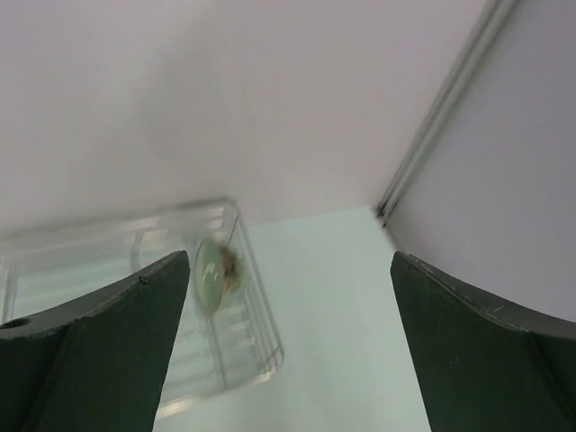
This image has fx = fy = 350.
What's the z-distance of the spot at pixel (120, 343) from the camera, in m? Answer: The depth is 0.091m.
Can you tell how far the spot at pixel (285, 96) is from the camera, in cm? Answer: That's 49.4cm.
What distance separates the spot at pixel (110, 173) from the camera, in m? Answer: It's about 0.503m away.
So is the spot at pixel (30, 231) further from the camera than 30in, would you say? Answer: No.
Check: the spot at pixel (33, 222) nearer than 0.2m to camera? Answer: No.
